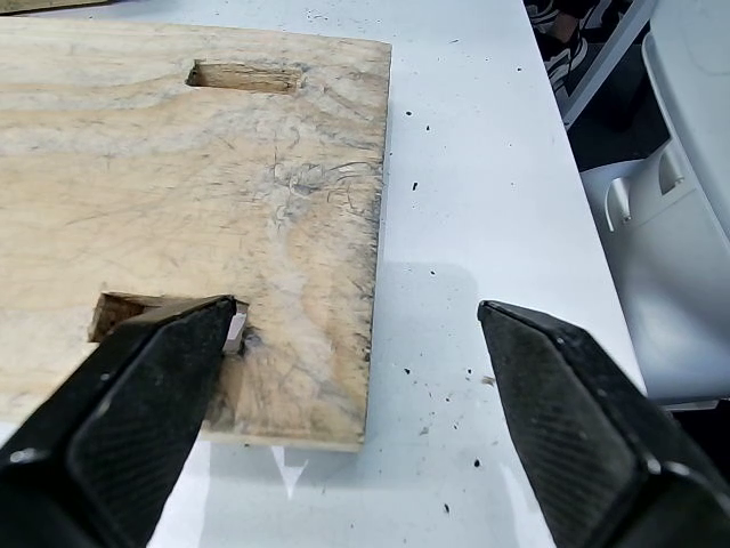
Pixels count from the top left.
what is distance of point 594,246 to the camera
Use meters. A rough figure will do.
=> ~0.14 meters
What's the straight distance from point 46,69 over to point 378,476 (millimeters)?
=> ~182 millimeters
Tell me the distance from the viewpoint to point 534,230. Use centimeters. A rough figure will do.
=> ~14 centimeters
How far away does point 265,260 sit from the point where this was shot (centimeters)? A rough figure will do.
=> ~10 centimeters
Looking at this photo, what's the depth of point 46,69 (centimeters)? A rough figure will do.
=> ~12 centimeters
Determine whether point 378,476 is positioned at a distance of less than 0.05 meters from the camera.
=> no
